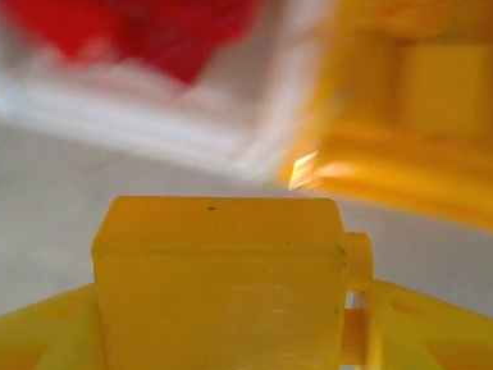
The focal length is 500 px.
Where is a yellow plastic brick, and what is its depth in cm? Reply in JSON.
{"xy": [219, 292], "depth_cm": 7.8}
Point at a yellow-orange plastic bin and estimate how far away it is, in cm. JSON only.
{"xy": [424, 183], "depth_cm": 18.8}
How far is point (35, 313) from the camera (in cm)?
7.7
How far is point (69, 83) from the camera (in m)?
0.194
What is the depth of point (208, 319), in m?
0.080
